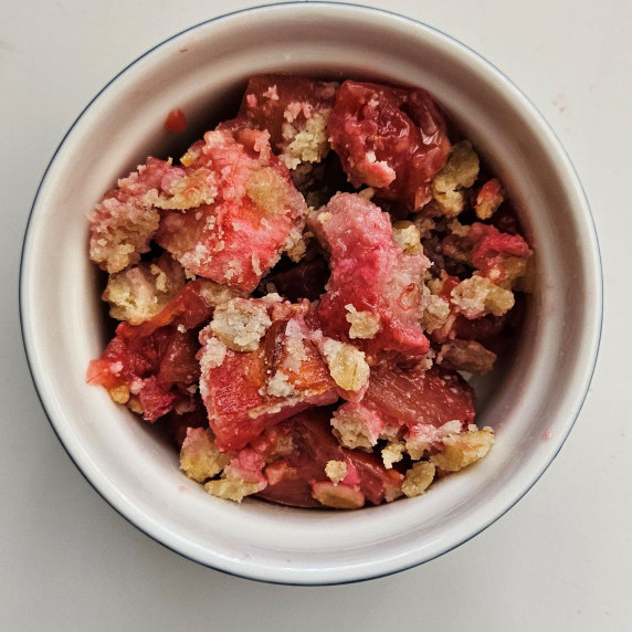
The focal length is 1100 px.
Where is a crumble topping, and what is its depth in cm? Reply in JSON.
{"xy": [455, 179], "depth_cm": 17.5}
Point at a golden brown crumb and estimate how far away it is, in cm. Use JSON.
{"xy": [144, 290], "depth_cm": 17.6}
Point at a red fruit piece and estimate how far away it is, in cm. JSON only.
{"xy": [370, 280], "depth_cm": 16.7}
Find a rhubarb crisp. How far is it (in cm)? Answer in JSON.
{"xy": [313, 294], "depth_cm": 18.0}
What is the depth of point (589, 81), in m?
0.197
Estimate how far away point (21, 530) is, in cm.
19.7
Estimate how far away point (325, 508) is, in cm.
18.2
